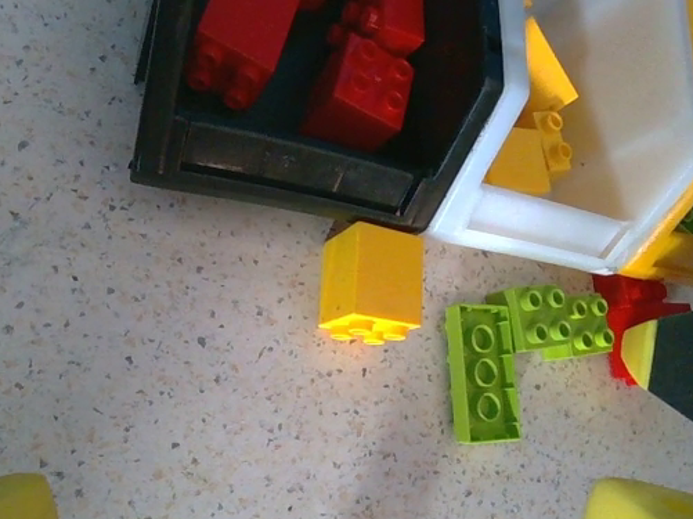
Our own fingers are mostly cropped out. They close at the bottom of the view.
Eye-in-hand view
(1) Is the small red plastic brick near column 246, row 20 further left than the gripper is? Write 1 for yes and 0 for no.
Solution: 1
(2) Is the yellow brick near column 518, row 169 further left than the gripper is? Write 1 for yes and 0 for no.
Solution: 0
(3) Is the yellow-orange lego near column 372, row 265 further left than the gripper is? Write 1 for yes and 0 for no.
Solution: 0
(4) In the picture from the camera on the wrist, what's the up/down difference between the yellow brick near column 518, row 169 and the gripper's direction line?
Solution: Looking through the wrist camera, the vertical separation between the gripper's forward line and the yellow brick near column 518, row 169 is 0.6 inches up.
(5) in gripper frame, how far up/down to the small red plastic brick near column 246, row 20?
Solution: The up/down offset of the small red plastic brick near column 246, row 20 from the tool axis, in the gripper's frame, is 3.0 inches up.
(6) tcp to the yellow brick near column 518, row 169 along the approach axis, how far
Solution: The gripper's remaining advance to be level with the yellow brick near column 518, row 169 is 7.4 inches.
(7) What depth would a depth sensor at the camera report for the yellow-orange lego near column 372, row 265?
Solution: Seen from the camera, the yellow-orange lego near column 372, row 265 lies at a depth of 8.3 inches.
